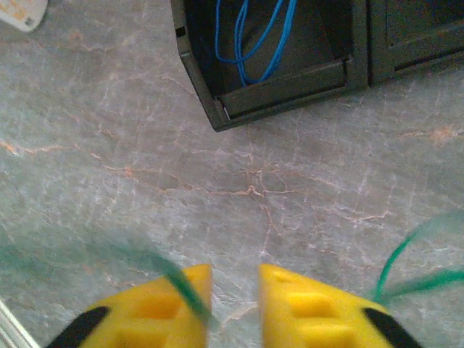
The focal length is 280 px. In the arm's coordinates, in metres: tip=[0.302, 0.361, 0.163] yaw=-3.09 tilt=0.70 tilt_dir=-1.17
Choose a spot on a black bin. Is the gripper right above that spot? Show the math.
Black bin: at (338, 40)
Going straight down, the gripper lands at: (284, 248)
Gap right in the picture ~ 0.050 m
Gap up in the picture ~ 0.157 m
Picture right, in the arm's axes = (cos(yaw), sin(yaw)) = (cos(-3.09), sin(-3.09)) = (-0.999, -0.052)
Picture up, in the arm's axes = (-sin(yaw), cos(yaw)) = (0.052, -0.999)
Move = gap right * picture right + gap up * picture up = 0.050 * (-0.999, -0.052) + 0.157 * (0.052, -0.999) = (-0.042, -0.159) m
Goal = tip + move = (0.302, 0.361) + (-0.042, -0.159) = (0.260, 0.202) m
Length of the move = sqrt((-0.042)**2 + (-0.159)**2) = 0.164 m
Lined up (within 0.02 m)? 0.164 >= 0.02, so no
